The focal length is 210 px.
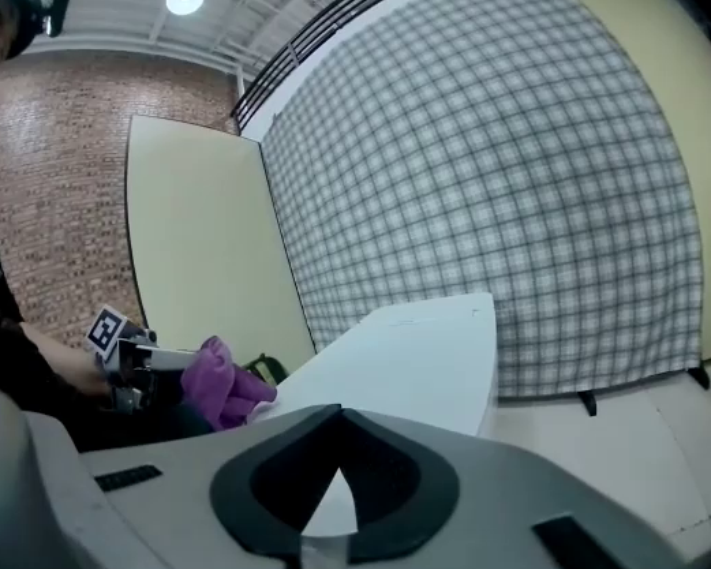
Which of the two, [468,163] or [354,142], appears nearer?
[468,163]

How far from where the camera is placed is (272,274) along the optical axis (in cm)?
115.3

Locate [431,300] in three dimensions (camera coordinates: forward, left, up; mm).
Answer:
(672, -257, -53)

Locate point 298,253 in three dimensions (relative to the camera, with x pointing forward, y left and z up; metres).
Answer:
(1.192, 0.338, 0.189)

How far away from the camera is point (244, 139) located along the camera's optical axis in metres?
1.16

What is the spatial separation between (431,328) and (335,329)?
73.0cm

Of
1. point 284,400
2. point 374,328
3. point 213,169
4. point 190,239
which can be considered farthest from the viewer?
point 213,169

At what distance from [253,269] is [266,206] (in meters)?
0.45

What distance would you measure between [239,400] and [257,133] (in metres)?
3.10

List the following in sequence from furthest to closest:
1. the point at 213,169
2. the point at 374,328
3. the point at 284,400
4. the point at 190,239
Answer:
1. the point at 213,169
2. the point at 190,239
3. the point at 374,328
4. the point at 284,400

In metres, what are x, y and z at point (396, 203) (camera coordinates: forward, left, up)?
(0.751, -0.154, 0.303)

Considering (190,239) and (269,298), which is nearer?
(190,239)

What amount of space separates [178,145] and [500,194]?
147.6 centimetres

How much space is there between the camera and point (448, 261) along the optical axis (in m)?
0.68

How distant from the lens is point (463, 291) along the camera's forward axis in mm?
670

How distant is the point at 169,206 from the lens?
729mm

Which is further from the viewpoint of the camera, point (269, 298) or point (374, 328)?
point (269, 298)

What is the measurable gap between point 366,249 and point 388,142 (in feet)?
1.42

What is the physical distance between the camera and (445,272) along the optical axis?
27.29 inches

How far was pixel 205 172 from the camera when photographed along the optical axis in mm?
902

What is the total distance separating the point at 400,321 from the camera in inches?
22.43

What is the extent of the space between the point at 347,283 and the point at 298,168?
2.296 feet

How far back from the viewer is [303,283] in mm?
1215
